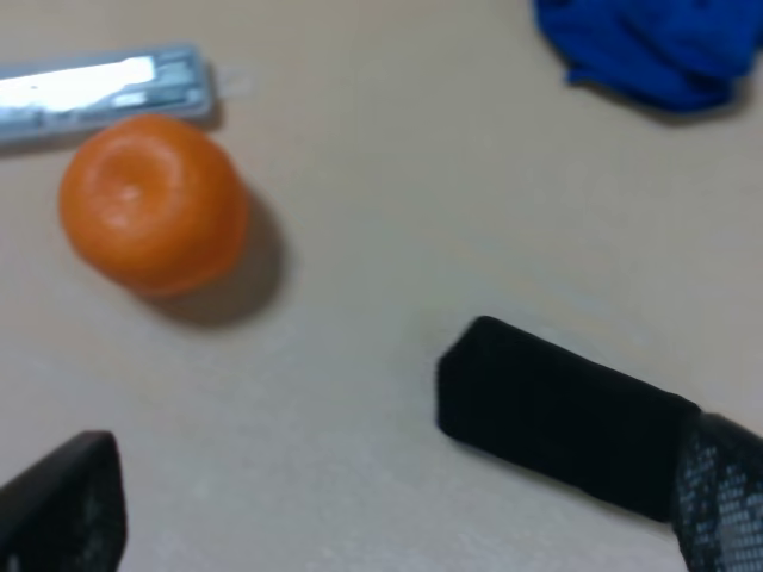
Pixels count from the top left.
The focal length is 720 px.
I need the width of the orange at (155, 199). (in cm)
7.0 cm

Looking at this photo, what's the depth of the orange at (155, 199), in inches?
11.2 in

